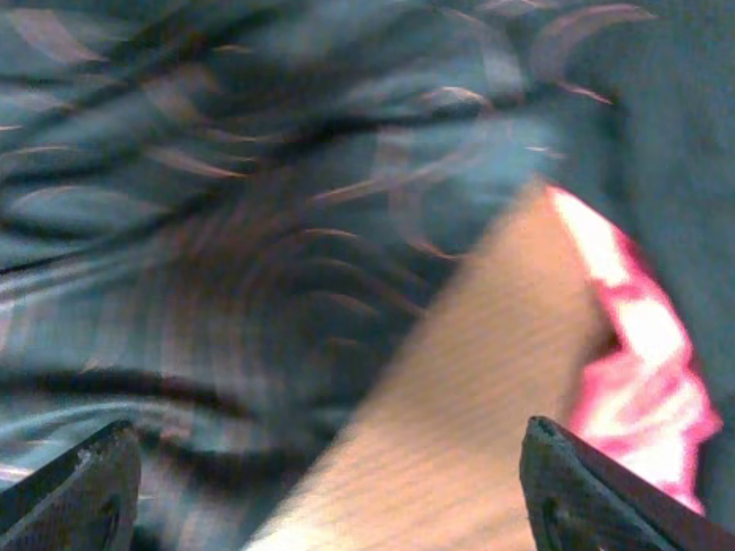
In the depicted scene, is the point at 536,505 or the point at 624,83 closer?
the point at 536,505

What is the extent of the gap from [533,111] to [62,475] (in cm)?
23.1

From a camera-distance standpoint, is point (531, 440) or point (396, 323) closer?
point (531, 440)

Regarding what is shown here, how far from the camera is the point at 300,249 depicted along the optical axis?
21.4cm

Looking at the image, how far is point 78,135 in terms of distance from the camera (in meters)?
0.194

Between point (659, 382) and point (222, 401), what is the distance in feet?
0.622

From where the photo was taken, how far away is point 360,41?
23.7 cm

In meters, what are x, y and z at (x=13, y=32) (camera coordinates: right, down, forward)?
(-0.142, -0.098, 0.194)

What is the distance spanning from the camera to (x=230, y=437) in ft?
0.638

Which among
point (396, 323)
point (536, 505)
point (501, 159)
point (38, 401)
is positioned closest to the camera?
point (536, 505)

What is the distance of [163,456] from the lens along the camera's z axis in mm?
186

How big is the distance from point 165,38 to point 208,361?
0.448 ft

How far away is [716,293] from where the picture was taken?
0.775 ft

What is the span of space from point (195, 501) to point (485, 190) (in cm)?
18.0

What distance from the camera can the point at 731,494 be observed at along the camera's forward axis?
0.234 metres

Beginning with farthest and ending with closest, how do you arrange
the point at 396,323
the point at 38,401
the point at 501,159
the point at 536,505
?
the point at 501,159 → the point at 396,323 → the point at 38,401 → the point at 536,505

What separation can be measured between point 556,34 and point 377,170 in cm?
10.2

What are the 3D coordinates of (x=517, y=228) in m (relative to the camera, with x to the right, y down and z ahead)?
(0.069, -0.022, 0.246)

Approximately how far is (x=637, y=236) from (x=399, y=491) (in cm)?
15.1

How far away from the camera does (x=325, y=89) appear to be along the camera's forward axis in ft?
0.749

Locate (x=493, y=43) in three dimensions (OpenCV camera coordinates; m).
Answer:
(0.057, -0.106, 0.238)

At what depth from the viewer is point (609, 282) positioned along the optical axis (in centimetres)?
24.7

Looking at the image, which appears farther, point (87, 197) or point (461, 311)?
point (461, 311)
